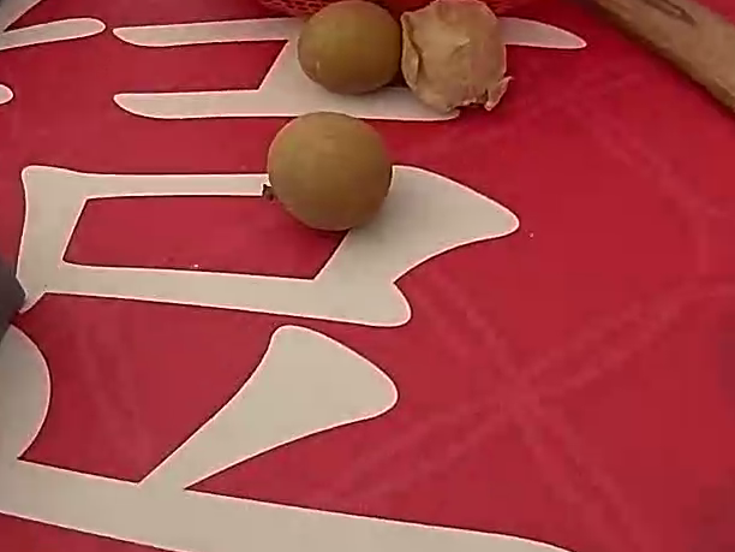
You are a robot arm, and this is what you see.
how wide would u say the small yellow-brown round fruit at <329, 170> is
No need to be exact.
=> 3 centimetres
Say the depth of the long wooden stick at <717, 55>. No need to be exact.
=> 17 centimetres
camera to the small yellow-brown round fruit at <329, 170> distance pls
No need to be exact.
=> 15 centimetres
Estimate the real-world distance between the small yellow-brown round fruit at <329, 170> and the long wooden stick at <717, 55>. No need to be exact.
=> 12 centimetres
